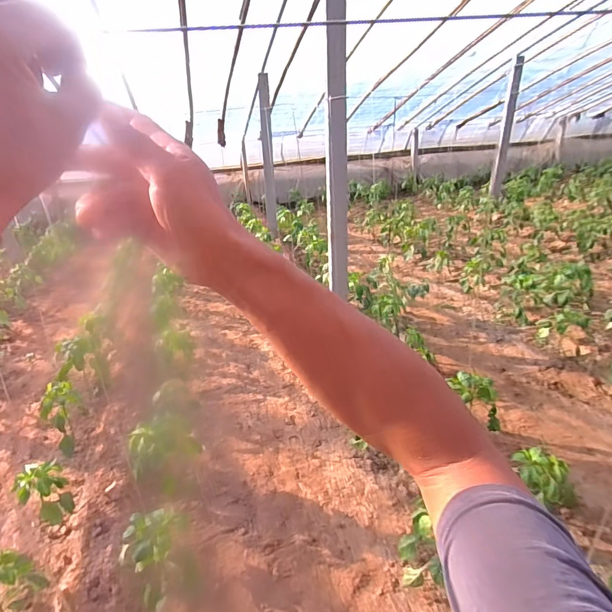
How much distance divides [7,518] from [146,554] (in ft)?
3.34

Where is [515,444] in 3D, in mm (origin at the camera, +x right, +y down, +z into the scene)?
(1064, 714, 2183)

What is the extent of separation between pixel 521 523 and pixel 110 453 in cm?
228.2

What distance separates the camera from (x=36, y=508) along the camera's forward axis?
5.819 ft

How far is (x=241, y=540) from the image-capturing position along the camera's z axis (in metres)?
1.74

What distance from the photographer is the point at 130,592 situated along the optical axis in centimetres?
151.4

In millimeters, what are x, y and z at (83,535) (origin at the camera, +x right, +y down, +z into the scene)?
(-1013, 1034, 1690)

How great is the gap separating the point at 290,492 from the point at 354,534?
34.3 centimetres

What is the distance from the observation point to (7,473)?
6.663 ft

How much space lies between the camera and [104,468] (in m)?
2.00

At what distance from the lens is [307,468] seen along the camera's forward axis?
6.945 ft

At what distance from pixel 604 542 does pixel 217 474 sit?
172.2cm

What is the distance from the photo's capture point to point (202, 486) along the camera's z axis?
2.08m

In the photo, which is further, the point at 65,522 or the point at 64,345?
the point at 64,345

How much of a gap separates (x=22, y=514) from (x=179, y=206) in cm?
231.8

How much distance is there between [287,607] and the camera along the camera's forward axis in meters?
1.53

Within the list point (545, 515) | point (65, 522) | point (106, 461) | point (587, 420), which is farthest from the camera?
point (587, 420)

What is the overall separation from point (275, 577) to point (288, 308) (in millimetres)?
1708

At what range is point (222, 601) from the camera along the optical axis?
1.53m

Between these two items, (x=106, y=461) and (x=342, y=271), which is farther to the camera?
(x=342, y=271)

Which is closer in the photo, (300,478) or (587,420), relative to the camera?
(300,478)

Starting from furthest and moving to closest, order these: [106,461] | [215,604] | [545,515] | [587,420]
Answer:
[587,420], [106,461], [215,604], [545,515]

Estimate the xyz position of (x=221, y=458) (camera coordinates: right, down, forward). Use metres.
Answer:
(-0.488, 0.857, 2.176)
